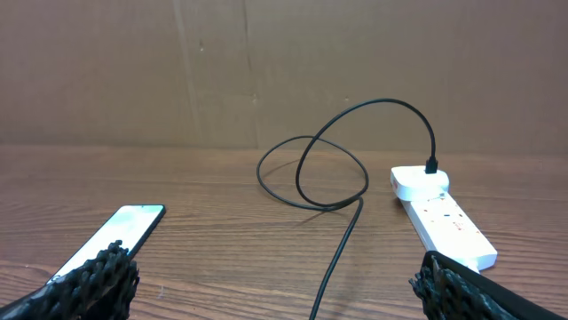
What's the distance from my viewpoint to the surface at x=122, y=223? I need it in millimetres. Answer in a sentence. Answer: The estimated depth of the surface at x=122, y=223 from the camera is 412 mm.
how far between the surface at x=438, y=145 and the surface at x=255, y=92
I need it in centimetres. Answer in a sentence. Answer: Measured point to point, the surface at x=438, y=145 and the surface at x=255, y=92 are 40 cm apart.
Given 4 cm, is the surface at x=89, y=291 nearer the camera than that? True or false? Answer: false
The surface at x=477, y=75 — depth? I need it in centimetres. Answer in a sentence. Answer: From where the picture was taken, the surface at x=477, y=75 is about 52 cm away.
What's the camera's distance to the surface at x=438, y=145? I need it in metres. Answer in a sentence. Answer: The surface at x=438, y=145 lies at roughly 0.59 m from the camera.
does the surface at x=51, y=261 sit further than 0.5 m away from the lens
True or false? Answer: false
